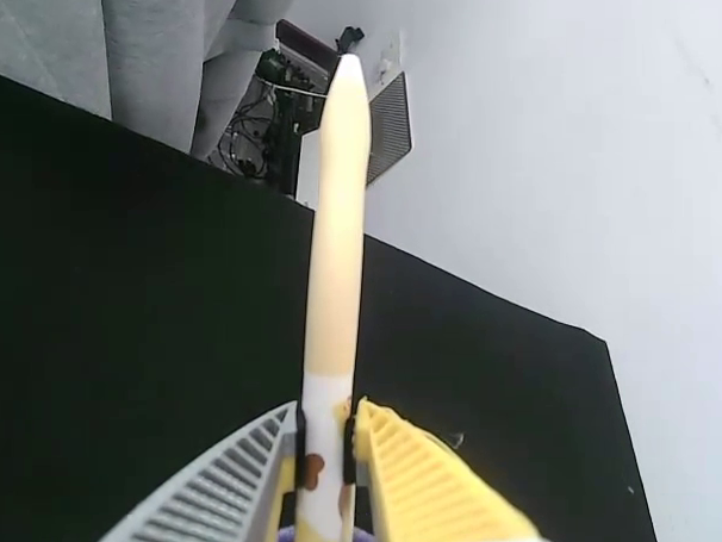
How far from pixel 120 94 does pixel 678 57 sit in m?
0.617

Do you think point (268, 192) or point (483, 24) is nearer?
point (268, 192)

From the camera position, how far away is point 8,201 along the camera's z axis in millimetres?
319

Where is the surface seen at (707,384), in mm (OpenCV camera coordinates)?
(345, 113, 554)

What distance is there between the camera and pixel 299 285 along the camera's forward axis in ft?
1.409

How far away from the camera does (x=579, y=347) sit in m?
0.654

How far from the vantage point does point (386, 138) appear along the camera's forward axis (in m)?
0.994

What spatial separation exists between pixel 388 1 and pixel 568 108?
0.572 metres

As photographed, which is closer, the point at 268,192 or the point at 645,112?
the point at 268,192

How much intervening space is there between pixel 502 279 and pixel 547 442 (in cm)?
24.6

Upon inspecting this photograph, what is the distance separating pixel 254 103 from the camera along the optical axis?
36.27 inches

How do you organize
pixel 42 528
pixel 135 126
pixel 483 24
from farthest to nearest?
pixel 483 24
pixel 135 126
pixel 42 528

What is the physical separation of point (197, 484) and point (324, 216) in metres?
0.061

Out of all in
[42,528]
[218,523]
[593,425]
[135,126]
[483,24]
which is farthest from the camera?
[483,24]

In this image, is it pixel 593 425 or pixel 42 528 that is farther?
pixel 593 425

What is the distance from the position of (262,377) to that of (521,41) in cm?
69.7

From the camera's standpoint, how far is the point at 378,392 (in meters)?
0.445

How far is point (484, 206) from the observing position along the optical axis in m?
0.798

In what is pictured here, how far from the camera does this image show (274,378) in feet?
1.283

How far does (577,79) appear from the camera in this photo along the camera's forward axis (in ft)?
2.439

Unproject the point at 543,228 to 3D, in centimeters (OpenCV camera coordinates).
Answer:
(24.1, -5.7, 72.2)

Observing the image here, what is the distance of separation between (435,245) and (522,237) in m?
0.144

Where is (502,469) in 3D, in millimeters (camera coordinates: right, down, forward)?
(128, 181, 503)
